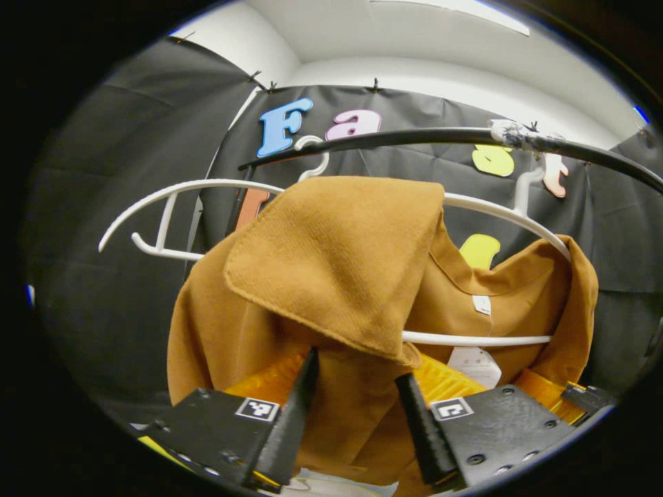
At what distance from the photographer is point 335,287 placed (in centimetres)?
7.3

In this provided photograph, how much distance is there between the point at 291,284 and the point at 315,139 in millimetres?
215

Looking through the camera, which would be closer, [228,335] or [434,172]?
[228,335]

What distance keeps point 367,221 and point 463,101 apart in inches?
38.79

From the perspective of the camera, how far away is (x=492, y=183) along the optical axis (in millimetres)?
533

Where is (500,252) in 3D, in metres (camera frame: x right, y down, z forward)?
(0.473, 0.012, 0.491)

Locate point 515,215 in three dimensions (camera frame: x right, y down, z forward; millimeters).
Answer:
(101, -22, 90)

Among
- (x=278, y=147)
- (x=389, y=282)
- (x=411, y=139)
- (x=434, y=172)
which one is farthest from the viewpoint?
(x=278, y=147)

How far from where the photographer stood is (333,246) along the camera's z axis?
77mm

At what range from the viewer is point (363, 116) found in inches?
27.48

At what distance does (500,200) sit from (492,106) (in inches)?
21.64

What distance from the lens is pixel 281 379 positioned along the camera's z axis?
88 mm

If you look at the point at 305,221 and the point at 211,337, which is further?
the point at 211,337

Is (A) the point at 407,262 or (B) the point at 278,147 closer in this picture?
(A) the point at 407,262

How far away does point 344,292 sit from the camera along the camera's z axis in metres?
0.073

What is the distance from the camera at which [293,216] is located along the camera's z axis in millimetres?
81

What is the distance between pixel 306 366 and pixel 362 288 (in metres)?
0.064

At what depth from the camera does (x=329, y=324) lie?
0.068m

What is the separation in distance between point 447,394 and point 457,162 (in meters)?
0.731

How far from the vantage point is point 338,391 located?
100 mm

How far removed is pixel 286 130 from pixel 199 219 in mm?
529

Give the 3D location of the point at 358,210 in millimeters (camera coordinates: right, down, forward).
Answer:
(10, -17, 83)

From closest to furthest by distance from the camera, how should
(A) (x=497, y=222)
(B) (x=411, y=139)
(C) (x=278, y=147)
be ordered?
1. (B) (x=411, y=139)
2. (A) (x=497, y=222)
3. (C) (x=278, y=147)
